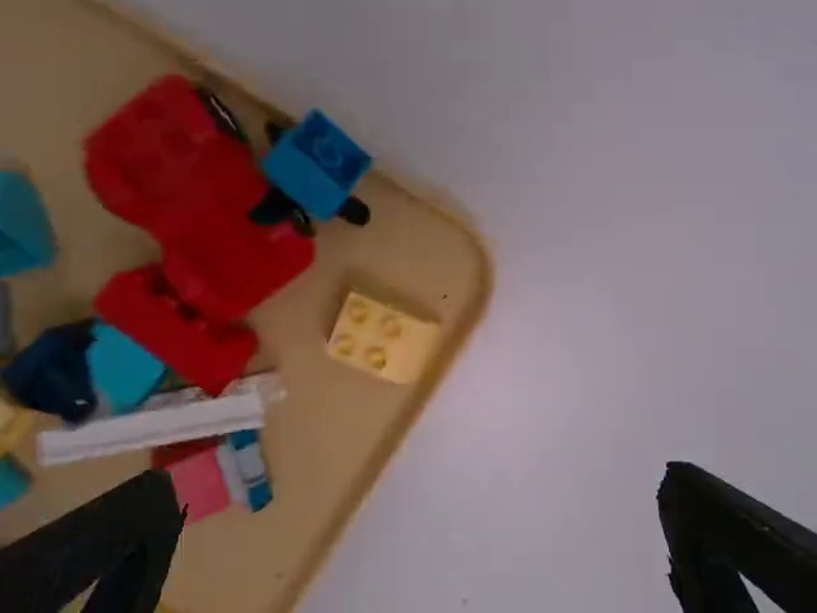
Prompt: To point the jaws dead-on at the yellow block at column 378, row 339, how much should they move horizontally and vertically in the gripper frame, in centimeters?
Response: left 1.9 cm; down 3.8 cm

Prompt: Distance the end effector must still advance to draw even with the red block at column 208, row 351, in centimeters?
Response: 11.3 cm

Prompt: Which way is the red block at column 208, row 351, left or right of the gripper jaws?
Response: left

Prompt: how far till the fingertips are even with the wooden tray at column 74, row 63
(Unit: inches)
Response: 6.5 in

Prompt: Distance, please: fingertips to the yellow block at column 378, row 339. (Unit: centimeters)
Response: 13.4 cm

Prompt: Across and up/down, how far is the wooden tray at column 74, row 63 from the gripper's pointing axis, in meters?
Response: left 0.148 m; up 0.075 m

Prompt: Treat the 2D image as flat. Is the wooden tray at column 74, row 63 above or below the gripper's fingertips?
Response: above

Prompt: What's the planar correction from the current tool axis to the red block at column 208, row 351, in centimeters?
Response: left 9.0 cm; down 3.6 cm

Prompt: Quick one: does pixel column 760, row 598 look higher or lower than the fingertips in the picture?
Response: lower

